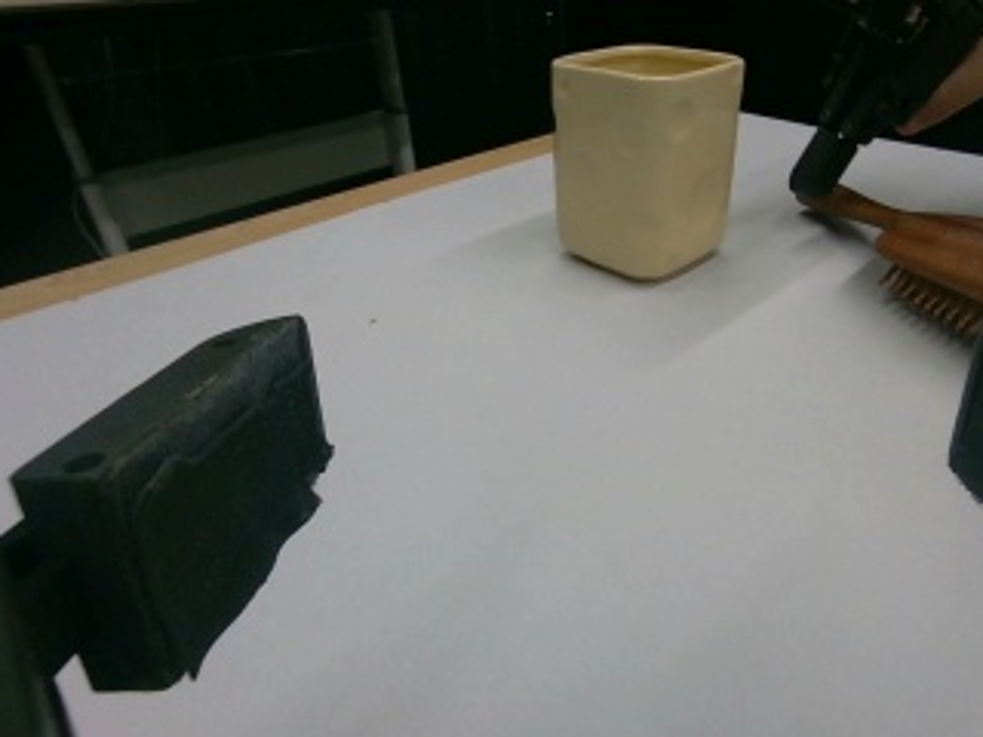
1. If the wooden hairbrush should be pushed away from the cream square cup, do the fingers go on its right or left side in the camera image?
(1) right (2) left
(2) left
2. Scanning this image left to right, as in English, would you reach the wooden hairbrush before or after the centre?
(1) after (2) before
(1) after
3. If the image is split into two equal columns numbered 0 and 1 from the right, which holds the cream square cup, column 1 or column 0?
(1) column 1 (2) column 0
(2) column 0
